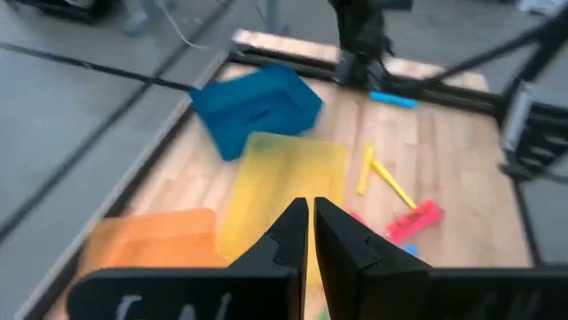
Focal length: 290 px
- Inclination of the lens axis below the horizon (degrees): 52
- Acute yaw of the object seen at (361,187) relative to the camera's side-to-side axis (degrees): 71
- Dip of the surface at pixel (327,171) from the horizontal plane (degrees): 1
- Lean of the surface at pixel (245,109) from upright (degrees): 90
